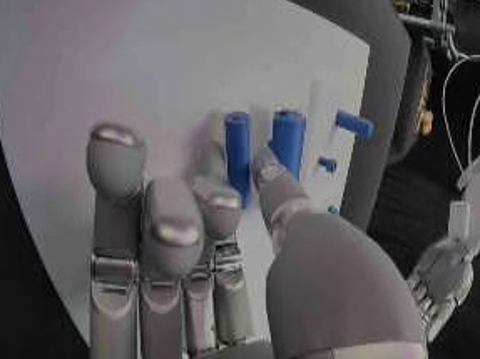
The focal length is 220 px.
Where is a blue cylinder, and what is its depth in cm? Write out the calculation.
Location: (288, 126)
Endpoints: (271, 141), (303, 145)
Apparent size = √((303 - 271)² + (145 - 141)²) = 32 px
Physical size ≈ 2.3 cm
Distance from the camera = focal length · physical size / apparent size = 220 · 2.3 / 32 = 15.8 cm
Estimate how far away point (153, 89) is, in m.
0.10
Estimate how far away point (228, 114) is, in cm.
12.8
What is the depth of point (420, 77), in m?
1.06
